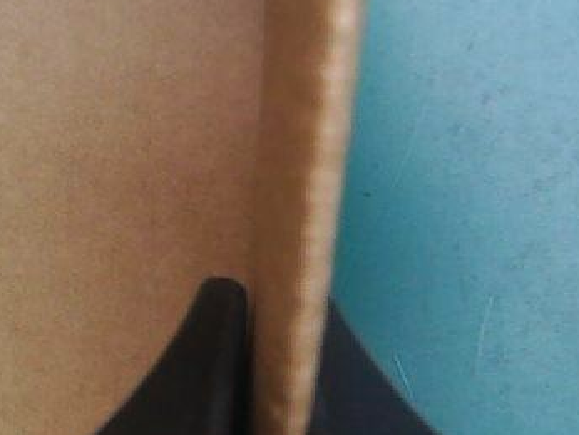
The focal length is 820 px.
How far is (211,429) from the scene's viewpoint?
0.083 m

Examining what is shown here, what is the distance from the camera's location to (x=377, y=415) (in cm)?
8.6

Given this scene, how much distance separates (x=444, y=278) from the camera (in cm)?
26.6

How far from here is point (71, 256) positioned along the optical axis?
0.571ft

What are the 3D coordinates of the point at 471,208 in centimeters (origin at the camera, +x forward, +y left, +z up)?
(26.4, -5.7, 0.3)

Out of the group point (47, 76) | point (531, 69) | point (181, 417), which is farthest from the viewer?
point (531, 69)

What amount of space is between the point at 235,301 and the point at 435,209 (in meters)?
0.164

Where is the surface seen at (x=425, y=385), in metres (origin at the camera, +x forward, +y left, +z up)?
(0.270, -0.042, -0.052)

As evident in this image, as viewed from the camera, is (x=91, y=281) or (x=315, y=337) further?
(x=91, y=281)

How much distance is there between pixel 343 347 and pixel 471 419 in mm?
181

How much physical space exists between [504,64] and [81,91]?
0.147 meters

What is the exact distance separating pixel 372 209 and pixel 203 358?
17.6 centimetres

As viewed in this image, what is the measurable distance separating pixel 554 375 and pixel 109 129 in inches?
6.59

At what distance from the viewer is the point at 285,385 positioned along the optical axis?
9.6cm

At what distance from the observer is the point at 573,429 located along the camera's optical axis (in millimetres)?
266

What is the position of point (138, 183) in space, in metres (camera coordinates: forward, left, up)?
(0.168, 0.031, 0.007)

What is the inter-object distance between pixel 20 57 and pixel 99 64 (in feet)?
0.053

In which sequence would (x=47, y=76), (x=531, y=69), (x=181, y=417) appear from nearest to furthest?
1. (x=181, y=417)
2. (x=47, y=76)
3. (x=531, y=69)

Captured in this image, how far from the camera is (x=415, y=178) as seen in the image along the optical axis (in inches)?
10.42

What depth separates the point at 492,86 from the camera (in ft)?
0.853

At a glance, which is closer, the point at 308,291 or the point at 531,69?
the point at 308,291

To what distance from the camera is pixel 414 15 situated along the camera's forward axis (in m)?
0.261

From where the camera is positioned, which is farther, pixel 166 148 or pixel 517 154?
pixel 517 154
